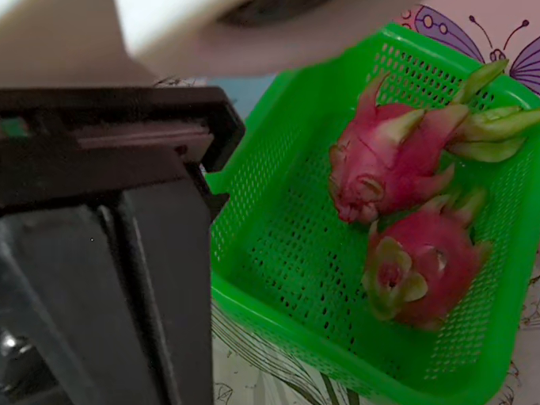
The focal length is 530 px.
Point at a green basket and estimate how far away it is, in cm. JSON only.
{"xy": [287, 254], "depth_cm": 52.7}
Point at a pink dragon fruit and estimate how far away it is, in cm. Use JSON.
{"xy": [425, 260], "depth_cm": 43.0}
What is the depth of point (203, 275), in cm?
11.2
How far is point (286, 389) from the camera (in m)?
0.463
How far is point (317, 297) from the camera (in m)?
0.507
